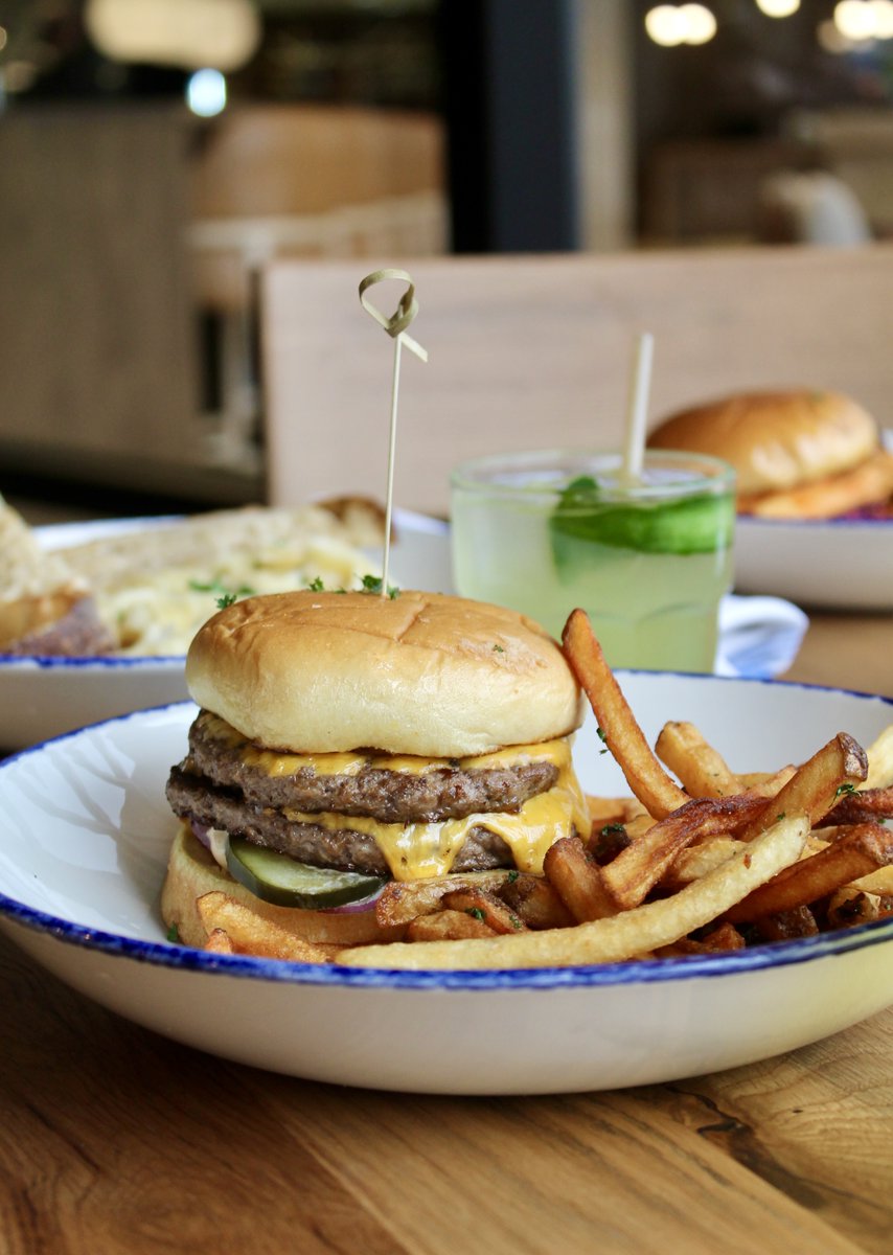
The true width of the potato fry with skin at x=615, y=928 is 0.010 metres.
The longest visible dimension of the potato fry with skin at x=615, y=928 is 0.114 metres.
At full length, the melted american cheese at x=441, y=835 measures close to 0.108 metres.
